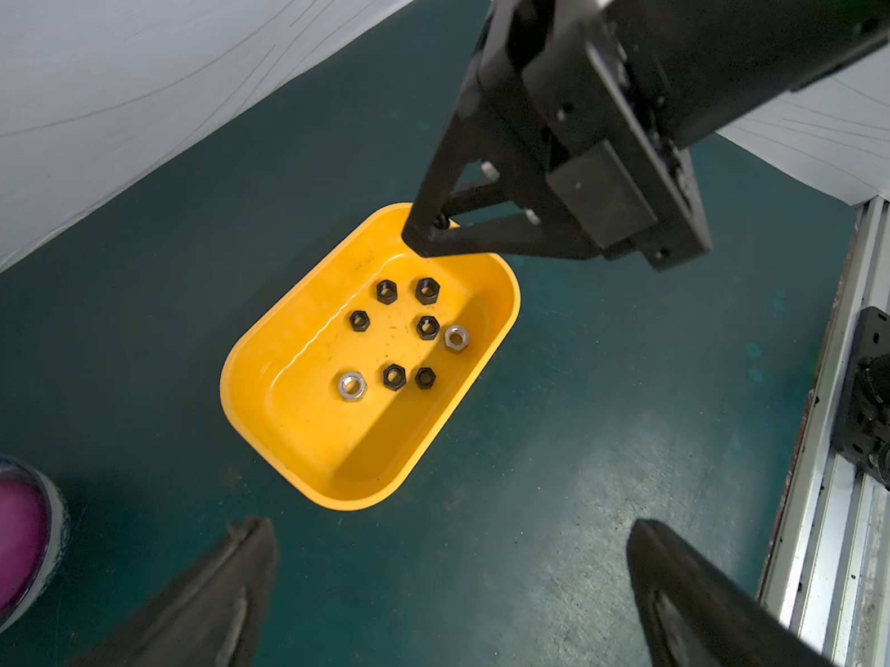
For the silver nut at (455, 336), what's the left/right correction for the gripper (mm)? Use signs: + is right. 4
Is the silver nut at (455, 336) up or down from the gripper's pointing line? down
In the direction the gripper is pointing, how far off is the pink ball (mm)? 104
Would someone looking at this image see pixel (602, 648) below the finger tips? yes
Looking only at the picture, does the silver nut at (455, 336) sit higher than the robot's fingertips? yes
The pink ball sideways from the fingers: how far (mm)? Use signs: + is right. -286
